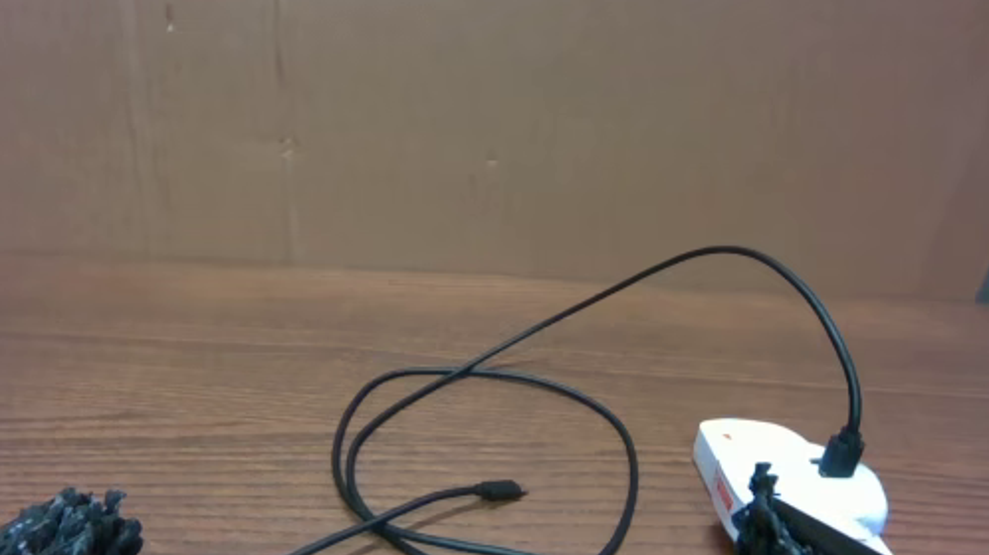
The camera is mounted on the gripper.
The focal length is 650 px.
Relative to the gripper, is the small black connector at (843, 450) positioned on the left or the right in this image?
Right.
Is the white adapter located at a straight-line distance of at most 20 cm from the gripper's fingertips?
No.
